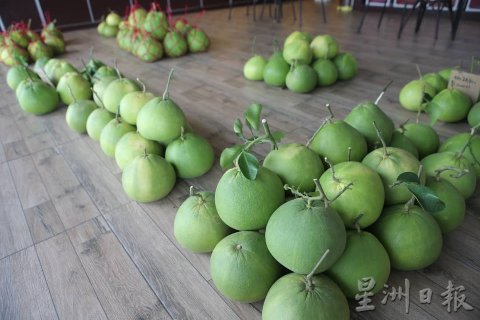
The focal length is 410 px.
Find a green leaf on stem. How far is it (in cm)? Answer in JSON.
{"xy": [248, 165], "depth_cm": 87.0}
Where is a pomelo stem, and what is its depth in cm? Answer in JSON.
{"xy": [316, 268], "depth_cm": 73.6}
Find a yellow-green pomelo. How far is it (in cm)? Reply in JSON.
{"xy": [305, 235], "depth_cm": 77.3}
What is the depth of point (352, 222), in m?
0.889
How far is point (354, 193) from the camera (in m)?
0.873
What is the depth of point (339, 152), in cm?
104.5
